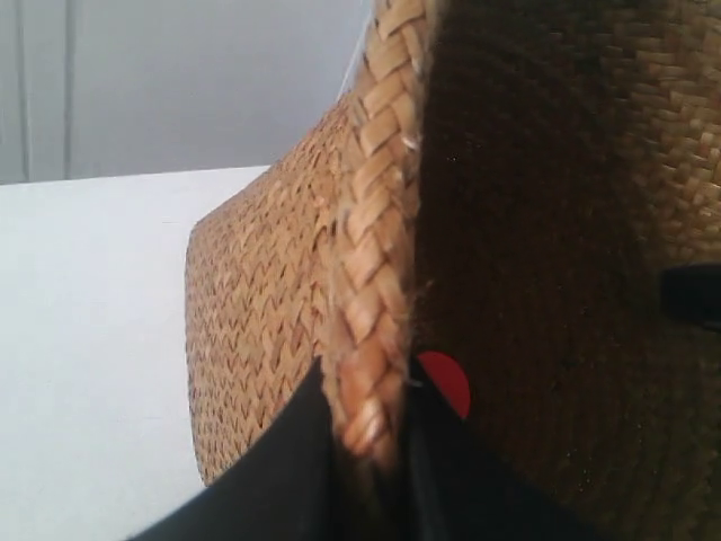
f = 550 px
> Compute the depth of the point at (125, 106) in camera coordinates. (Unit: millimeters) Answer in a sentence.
Along the camera's viewing axis, the point at (125, 106) is 1006 millimeters out.
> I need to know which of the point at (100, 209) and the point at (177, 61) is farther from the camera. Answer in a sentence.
Of the point at (100, 209) and the point at (177, 61), the one with the larger depth is the point at (177, 61).
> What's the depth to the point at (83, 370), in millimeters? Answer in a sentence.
The estimated depth of the point at (83, 370) from the camera is 438 millimeters.
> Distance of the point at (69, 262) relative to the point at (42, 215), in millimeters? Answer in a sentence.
A string stretched from the point at (42, 215) to the point at (69, 262) would measure 65 millimeters.
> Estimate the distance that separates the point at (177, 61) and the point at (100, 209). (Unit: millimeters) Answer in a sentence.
The segment joining the point at (177, 61) and the point at (100, 209) has a length of 515 millimeters.
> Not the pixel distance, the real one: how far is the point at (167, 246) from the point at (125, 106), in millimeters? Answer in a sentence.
The real-world distance between the point at (167, 246) and the point at (125, 106) is approximately 560 millimeters.
